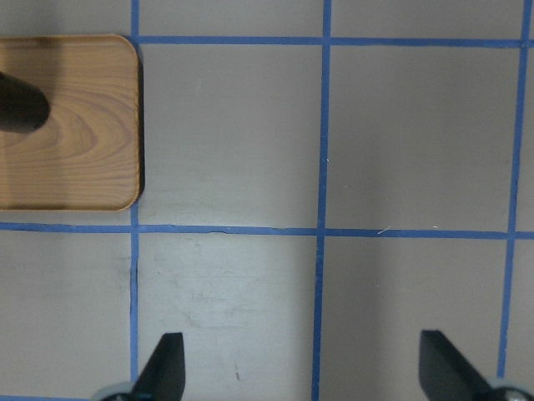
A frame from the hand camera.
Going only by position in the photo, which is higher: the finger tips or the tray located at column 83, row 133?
In the photo, the tray located at column 83, row 133 appears higher than the finger tips.
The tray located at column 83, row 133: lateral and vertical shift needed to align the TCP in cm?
Jog 24.9cm left and 10.9cm up.
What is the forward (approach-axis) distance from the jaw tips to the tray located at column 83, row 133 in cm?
Around 34.4cm forward.
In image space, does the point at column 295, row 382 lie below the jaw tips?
Yes.
